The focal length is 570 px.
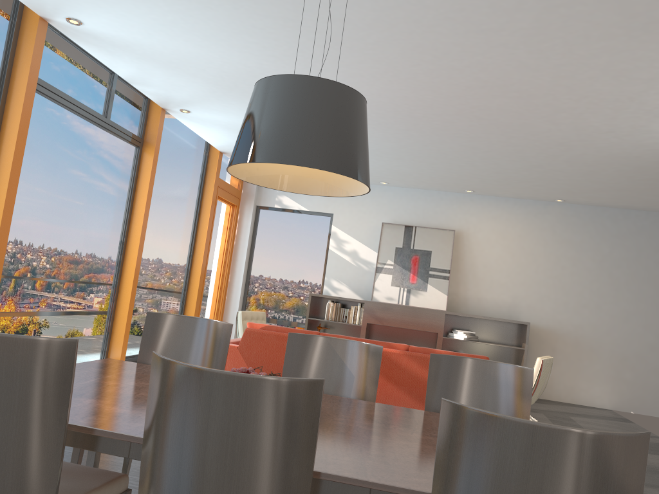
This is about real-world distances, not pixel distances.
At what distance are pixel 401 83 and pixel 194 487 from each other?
4397mm

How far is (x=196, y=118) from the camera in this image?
7.15m

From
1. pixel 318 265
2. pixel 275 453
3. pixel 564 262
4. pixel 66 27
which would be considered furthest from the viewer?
pixel 318 265

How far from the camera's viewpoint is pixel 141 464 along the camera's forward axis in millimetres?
1516

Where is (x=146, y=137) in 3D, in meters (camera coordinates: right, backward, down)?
(-2.21, -6.90, -1.27)

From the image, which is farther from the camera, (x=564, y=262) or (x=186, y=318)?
(x=564, y=262)

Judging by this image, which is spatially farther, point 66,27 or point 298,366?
point 66,27

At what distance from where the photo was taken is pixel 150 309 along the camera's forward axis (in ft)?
25.0

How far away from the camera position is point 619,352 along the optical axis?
8.86m

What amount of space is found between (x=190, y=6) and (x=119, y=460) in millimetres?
3176

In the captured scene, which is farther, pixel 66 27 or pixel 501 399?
pixel 66 27

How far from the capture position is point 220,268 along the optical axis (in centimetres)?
971

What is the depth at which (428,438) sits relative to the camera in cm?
207

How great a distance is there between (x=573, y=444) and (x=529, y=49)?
3614 millimetres

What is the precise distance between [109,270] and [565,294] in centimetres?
679

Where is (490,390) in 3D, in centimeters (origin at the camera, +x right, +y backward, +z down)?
(77, -273, 71)

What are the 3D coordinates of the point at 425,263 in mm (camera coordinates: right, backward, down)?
(1554, -9278, 348)

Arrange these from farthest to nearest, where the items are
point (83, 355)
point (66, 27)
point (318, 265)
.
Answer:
point (318, 265) > point (83, 355) > point (66, 27)

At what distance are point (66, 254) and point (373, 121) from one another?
11.5 ft

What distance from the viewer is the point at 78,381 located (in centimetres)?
225

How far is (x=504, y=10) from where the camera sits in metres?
3.70

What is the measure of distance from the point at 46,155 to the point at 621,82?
5.02 m

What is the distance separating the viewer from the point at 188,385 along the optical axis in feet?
4.53
